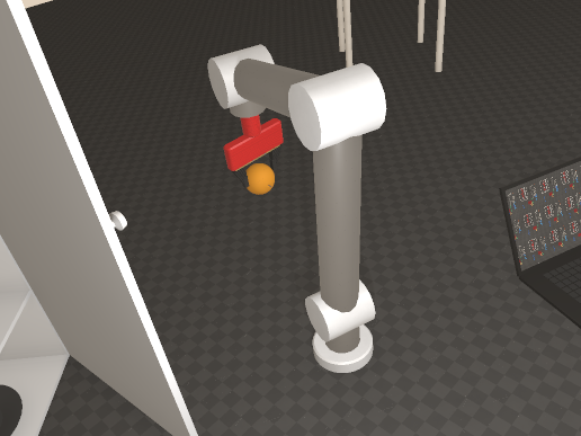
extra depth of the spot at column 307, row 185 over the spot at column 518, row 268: 0.46 meters
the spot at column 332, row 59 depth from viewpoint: 2.59 meters
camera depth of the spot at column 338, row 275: 0.97 meters
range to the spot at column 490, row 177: 1.64 meters
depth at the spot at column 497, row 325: 1.17 meters
